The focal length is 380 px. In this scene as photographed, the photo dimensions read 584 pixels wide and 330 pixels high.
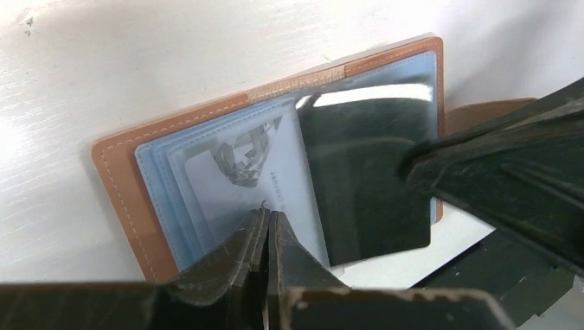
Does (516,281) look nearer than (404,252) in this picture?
No

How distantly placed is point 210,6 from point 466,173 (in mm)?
116

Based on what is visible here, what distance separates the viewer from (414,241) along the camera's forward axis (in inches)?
8.19

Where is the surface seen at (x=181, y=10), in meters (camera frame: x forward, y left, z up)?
(0.122, 0.036, 0.050)

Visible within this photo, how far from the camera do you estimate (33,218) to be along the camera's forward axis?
0.118 meters

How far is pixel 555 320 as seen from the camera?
388mm

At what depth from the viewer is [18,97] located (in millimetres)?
107

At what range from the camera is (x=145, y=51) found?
120 millimetres

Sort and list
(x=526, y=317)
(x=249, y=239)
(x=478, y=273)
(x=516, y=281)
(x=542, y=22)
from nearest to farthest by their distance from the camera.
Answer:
(x=249, y=239) → (x=542, y=22) → (x=478, y=273) → (x=516, y=281) → (x=526, y=317)

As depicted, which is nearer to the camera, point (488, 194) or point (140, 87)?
point (140, 87)

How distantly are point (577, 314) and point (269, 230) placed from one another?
1.507ft

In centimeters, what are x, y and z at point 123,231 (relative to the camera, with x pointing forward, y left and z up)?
(13.4, 6.2, -2.4)

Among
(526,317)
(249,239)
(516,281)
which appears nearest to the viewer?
(249,239)

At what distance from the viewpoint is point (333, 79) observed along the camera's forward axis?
16.0 cm

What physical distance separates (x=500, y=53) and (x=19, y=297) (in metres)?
0.239

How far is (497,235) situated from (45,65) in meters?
0.290

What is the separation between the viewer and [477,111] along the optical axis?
20.9 centimetres

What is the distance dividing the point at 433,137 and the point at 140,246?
148 millimetres

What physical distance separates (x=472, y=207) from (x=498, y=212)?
10 mm

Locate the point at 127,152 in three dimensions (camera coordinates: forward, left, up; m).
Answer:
(0.126, 0.056, 0.004)

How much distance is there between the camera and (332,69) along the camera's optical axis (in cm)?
15.9

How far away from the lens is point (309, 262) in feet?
0.295

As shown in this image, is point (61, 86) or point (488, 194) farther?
point (488, 194)
